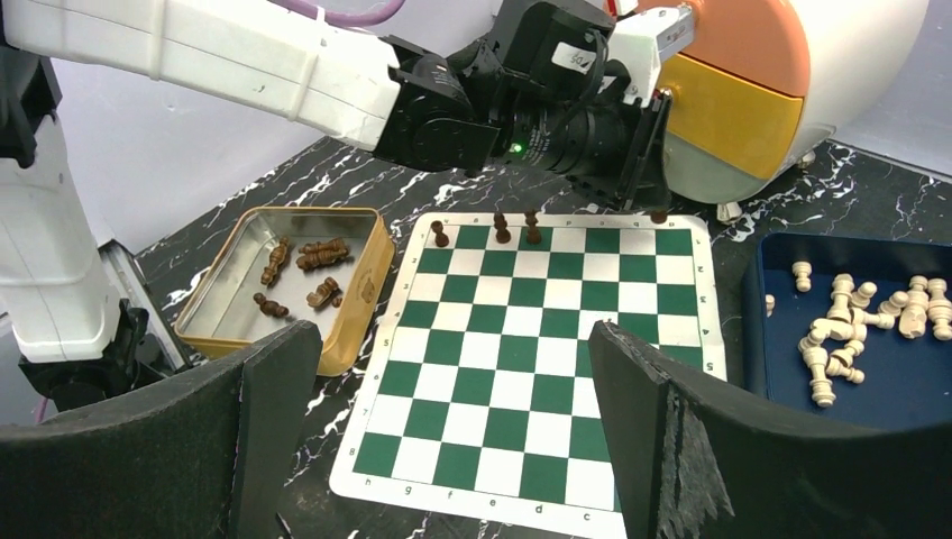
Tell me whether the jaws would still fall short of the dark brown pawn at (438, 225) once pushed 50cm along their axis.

no

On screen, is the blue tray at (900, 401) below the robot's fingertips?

yes

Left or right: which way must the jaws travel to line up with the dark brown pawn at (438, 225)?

left

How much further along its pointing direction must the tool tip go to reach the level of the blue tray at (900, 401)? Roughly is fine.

approximately 8cm

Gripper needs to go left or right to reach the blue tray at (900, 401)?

right

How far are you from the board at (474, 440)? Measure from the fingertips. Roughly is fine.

approximately 30cm

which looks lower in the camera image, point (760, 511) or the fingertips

point (760, 511)

